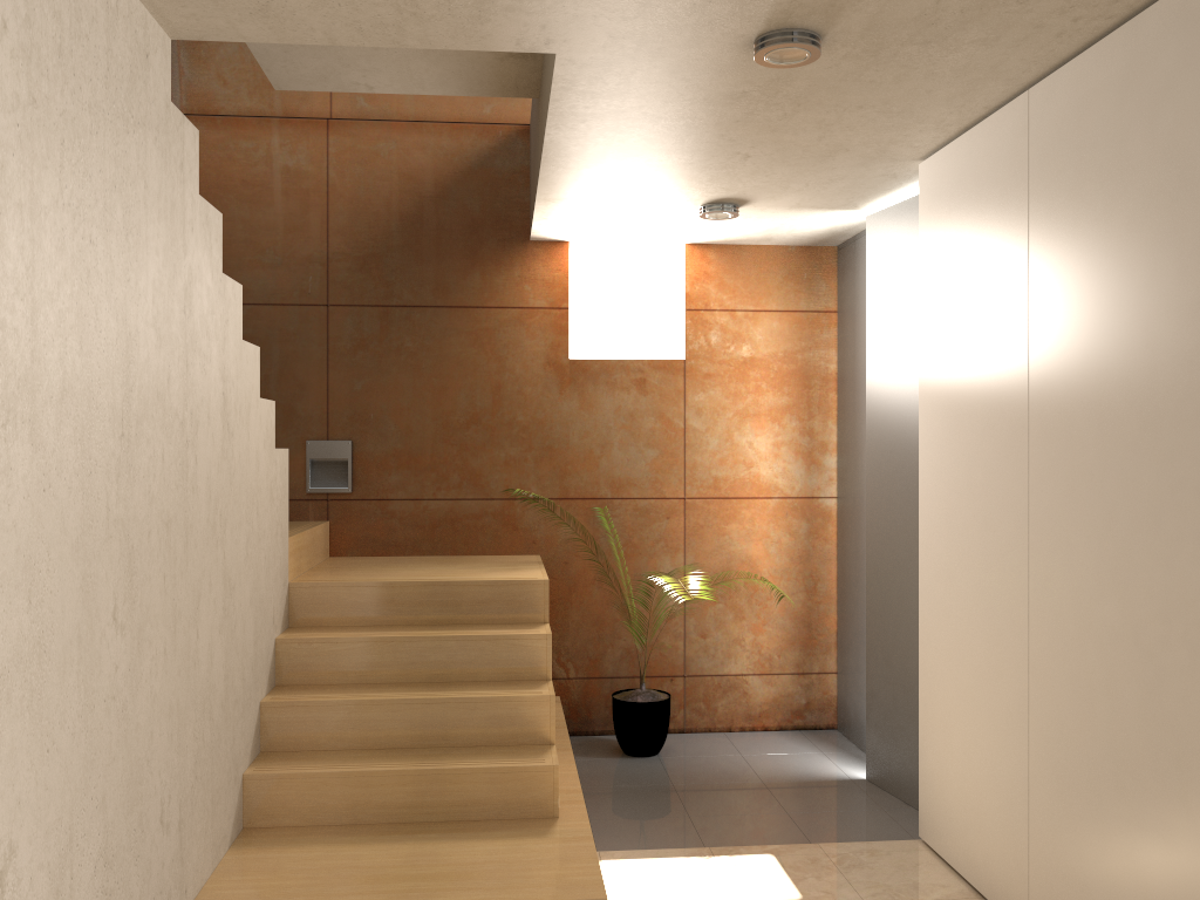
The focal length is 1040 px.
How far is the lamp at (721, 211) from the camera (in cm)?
456.0
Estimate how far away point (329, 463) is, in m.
5.168
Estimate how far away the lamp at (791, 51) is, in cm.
271.2
